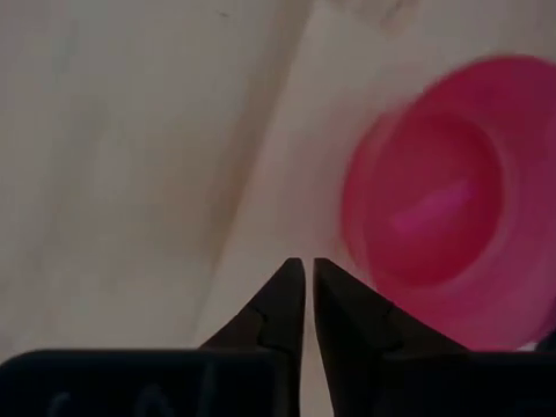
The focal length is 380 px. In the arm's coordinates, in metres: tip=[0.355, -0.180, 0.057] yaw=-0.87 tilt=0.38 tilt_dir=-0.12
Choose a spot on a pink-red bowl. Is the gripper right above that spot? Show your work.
Pink-red bowl: at (483, 198)
Spot straight below the gripper: (272, 251)
Gap right in the picture ~ 0.094 m
Gap up in the picture ~ 0.020 m
Picture right, in the arm's axes = (cos(yaw), sin(yaw)) = (cos(-0.87), sin(-0.87)) = (0.645, -0.764)
Picture up, in the arm's axes = (-sin(yaw), cos(yaw)) = (0.764, 0.645)
Move = gap right * picture right + gap up * picture up = 0.094 * (0.645, -0.764) + 0.020 * (0.764, 0.645) = (0.076, -0.059) m
Goal = tip + move = (0.355, -0.180) + (0.076, -0.059) = (0.431, -0.239) m
Distance to move = sqrt(0.076**2 + (-0.059)**2) = 0.096 m
Lined up (within 0.02 m)? 0.096 >= 0.02, so no
